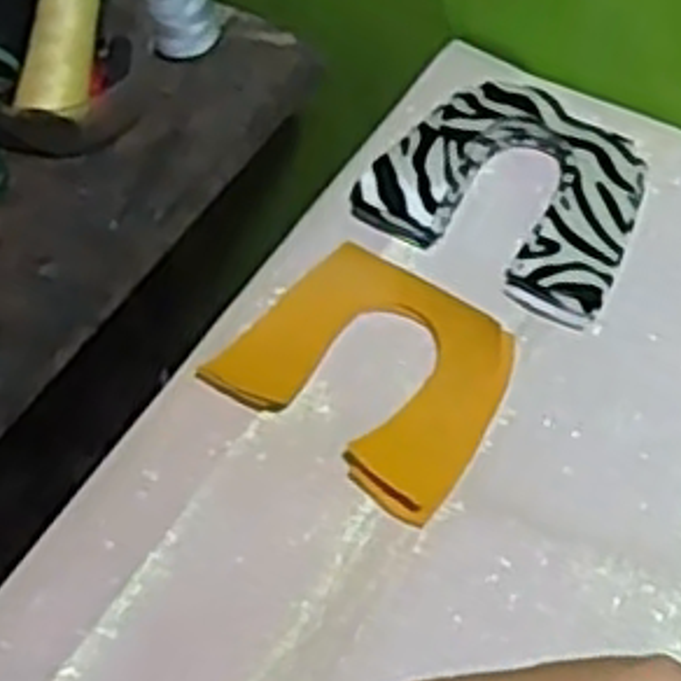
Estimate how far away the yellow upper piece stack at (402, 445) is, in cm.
71.3
